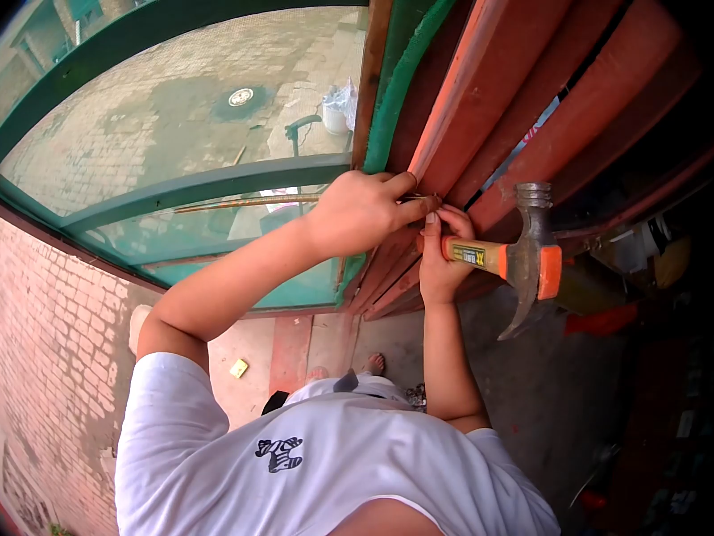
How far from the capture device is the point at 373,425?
236 millimetres

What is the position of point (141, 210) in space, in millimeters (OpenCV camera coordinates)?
(-283, -80, 273)

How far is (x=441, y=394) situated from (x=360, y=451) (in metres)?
0.185

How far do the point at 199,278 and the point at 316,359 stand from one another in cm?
129.1

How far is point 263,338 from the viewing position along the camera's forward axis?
144.7 cm

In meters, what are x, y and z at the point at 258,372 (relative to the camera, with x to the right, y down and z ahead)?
(-0.549, 0.583, 1.384)

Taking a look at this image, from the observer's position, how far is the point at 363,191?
0.822ft

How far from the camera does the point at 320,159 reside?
29.0cm

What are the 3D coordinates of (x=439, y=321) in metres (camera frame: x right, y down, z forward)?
(0.109, 0.069, 0.344)

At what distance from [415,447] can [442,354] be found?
15.8 cm

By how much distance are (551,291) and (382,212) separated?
160 mm

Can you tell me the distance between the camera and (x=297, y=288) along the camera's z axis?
967 mm

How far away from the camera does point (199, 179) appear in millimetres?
267

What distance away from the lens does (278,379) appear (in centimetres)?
134.8

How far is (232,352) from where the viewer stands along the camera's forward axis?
140.6 cm

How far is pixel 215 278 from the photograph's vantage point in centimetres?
25.5
